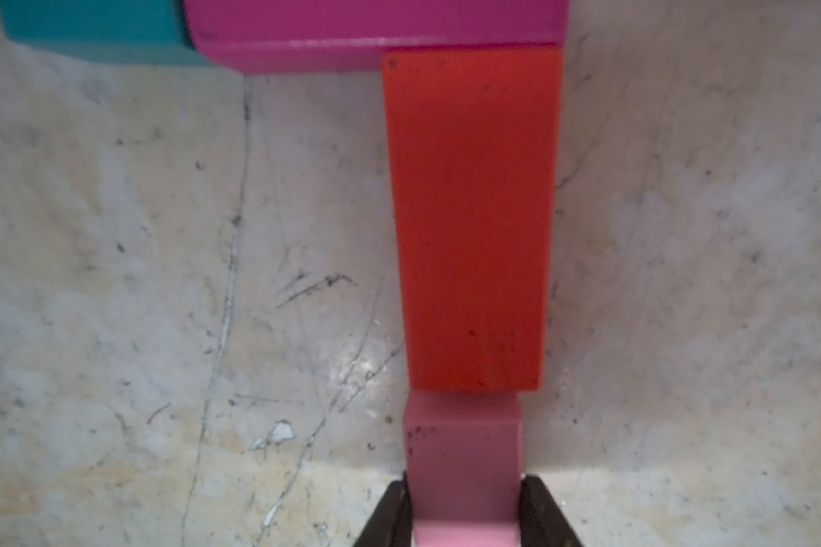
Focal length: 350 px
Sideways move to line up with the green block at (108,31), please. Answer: Left 61 mm
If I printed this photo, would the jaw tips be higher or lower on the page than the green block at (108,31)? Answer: Lower
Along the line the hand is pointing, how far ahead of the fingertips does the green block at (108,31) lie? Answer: Approximately 10 mm
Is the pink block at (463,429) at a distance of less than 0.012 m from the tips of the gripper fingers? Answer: No
